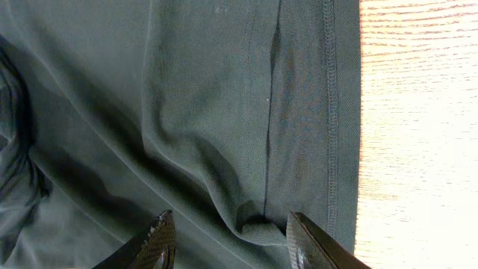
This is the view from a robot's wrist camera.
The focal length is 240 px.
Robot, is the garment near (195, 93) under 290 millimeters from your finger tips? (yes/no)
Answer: Yes
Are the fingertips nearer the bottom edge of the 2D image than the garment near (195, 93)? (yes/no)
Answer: Yes
